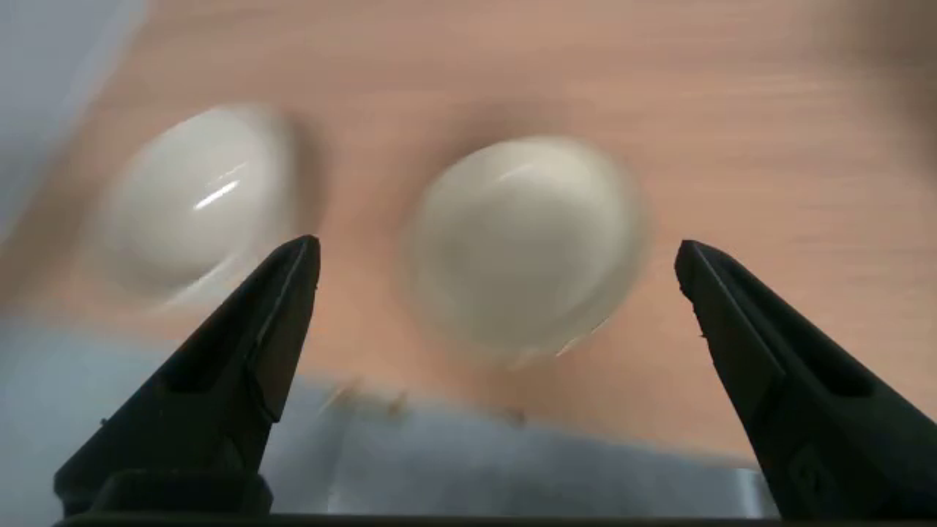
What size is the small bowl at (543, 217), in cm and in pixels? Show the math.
Actual size ≈ 15.0 cm
Edges: (462, 342), (589, 147)
Apparent size = √((589 - 462)² + (342 - 147)²) = 233 px
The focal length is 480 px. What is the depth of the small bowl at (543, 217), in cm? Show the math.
Distance from the camera = focal length · actual size / apparent size = 480 · 15.0 / 233 = 30.9 cm
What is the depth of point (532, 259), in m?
0.288
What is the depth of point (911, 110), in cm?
25.8
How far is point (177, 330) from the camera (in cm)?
35.2
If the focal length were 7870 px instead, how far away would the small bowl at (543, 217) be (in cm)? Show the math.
Distance from the camera = focal length · actual size / apparent size = 7870 · 15.0 / 233 = 506.7 cm
